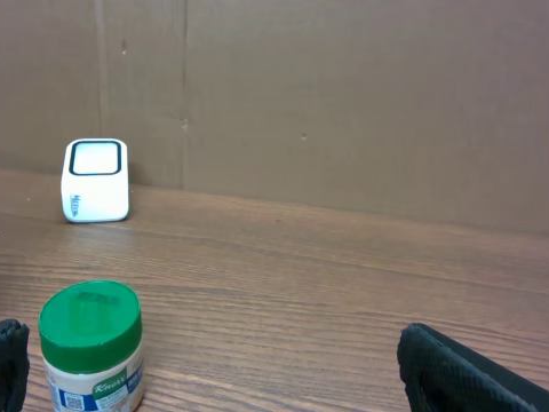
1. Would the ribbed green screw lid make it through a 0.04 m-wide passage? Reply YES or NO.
NO
